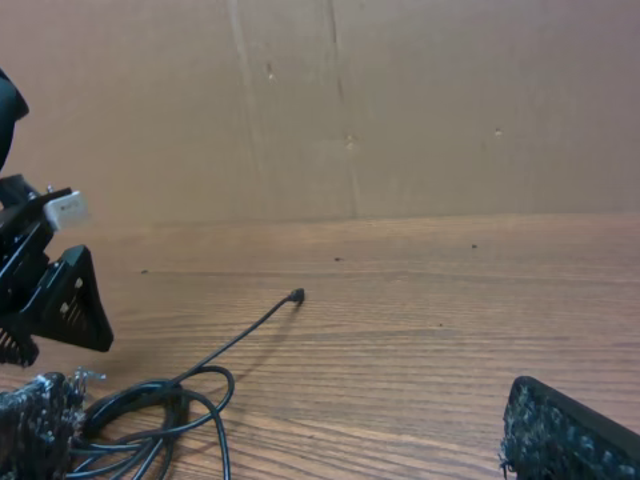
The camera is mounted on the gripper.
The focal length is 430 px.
Does the coil at <162, 407> lie left or right of the jaws? Left.
Would you say the end effector should go up or down, in its camera view, to point directly at the coil at <162, 407>? Down.
How far should the end effector advance along its axis to be level with the coil at <162, 407>? No need to be exact. 20 cm.
